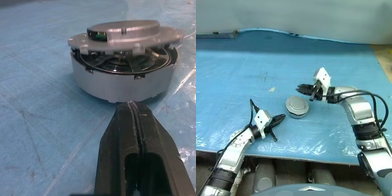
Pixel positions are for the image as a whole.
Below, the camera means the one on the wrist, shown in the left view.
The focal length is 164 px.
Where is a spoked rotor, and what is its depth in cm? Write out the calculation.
Location: (121, 63)
Opposite edges: (72, 64), (177, 57)
Size in pixels = √((177 - 72)² + (64 - 57)²) = 105 px
True size ≈ 8.5 cm
Distance = focal length × true size / size in pixels = 164 × 8.5 / 105 = 13.3 cm
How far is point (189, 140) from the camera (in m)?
0.112
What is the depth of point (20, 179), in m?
0.089
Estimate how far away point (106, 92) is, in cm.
12.3
